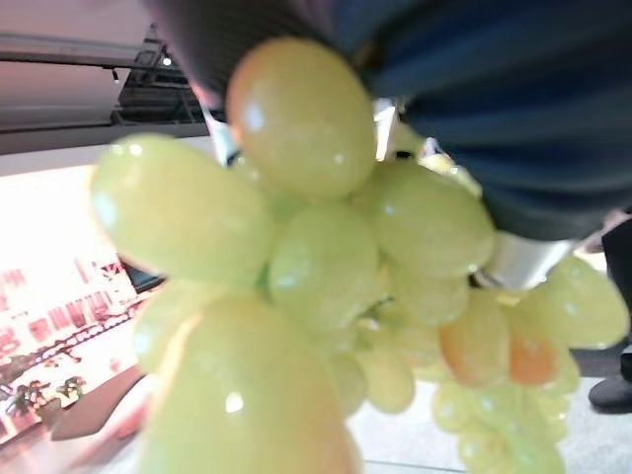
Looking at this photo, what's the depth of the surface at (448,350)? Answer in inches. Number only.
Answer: 3.9
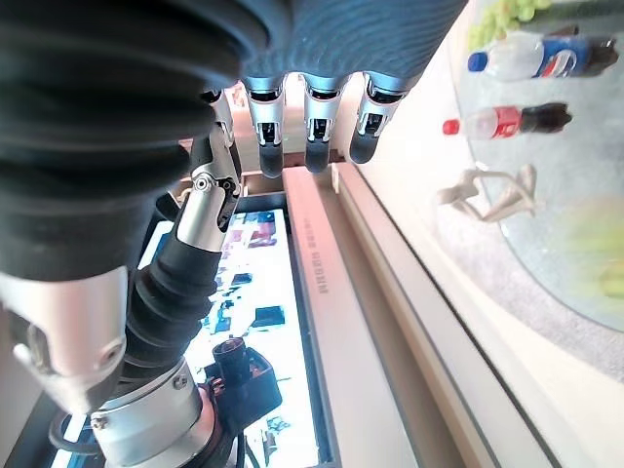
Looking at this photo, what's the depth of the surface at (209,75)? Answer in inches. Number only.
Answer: 1.9
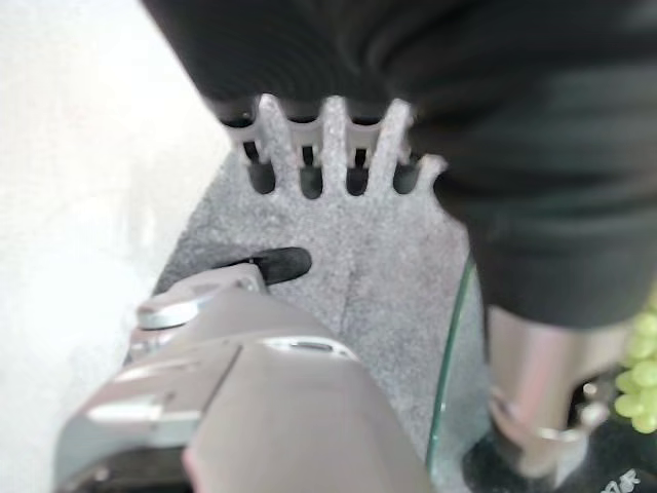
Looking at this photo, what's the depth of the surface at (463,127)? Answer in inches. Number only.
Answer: 1.9
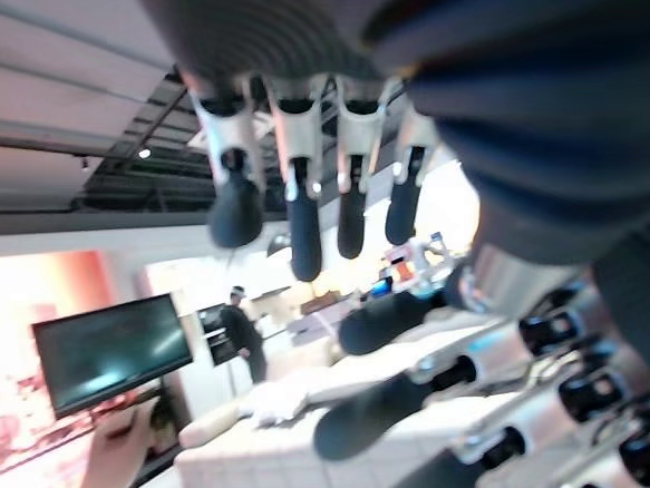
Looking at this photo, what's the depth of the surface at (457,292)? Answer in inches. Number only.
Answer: 3.9
